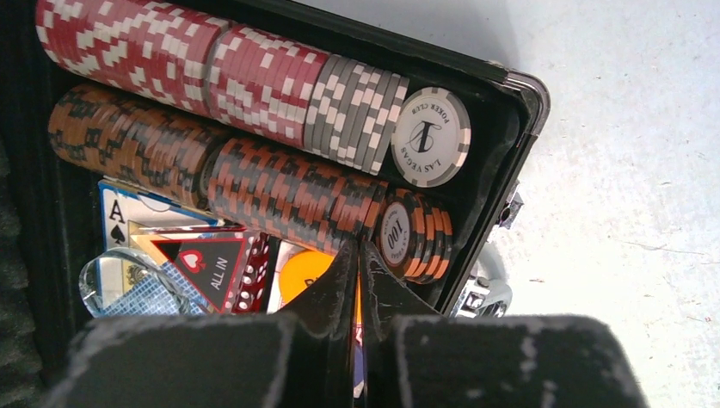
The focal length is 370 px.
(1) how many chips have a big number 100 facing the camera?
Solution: there's just one chip showing 100.
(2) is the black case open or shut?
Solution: the case is open.
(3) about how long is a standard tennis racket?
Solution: a standard adult tennis racket is about 69 cm (27 inches) long.
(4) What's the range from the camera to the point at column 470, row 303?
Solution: 17.0 centimeters
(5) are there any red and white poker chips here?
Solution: yes, there are red and white chips lined up in a row.
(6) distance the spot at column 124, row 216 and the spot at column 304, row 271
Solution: 10.0 centimeters
